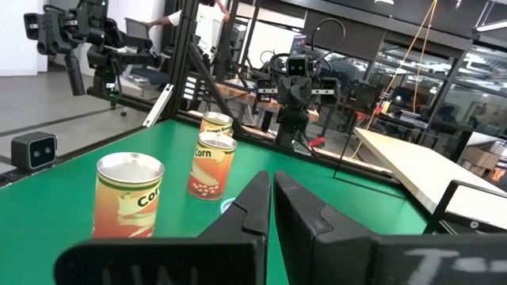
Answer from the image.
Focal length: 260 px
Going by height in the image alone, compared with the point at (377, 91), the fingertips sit lower.
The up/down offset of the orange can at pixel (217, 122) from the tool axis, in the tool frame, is 91 millimetres down.
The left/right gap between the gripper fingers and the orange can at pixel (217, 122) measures 86 millimetres to the left.
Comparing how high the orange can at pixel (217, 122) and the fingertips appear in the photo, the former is higher.
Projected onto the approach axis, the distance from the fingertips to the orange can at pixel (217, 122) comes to 411 millimetres.
